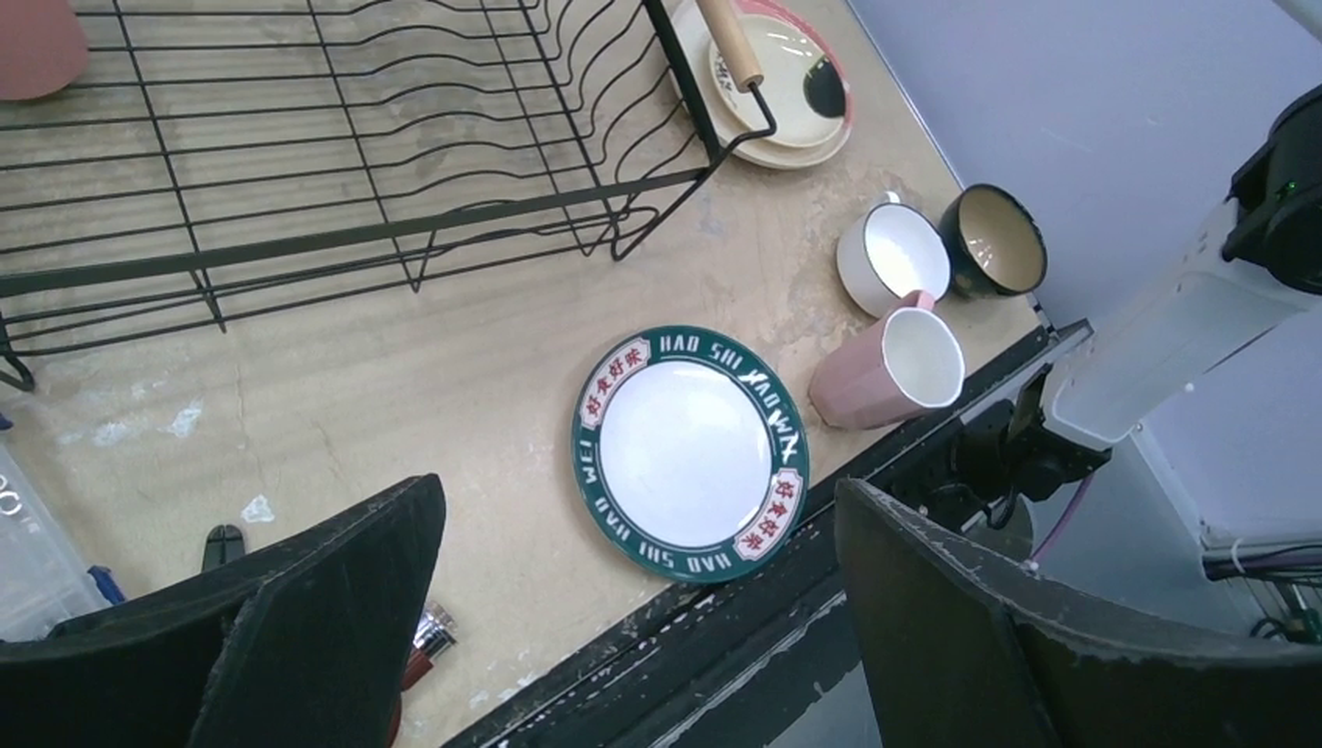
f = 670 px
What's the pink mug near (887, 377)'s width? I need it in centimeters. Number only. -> 7.3
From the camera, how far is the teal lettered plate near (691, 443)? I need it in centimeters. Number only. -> 53.3
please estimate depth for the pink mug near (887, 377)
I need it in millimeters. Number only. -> 501
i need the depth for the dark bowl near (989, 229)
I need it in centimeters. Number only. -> 68.6
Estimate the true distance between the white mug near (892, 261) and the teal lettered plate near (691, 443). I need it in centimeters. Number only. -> 27.1
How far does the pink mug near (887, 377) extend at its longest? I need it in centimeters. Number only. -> 12.6
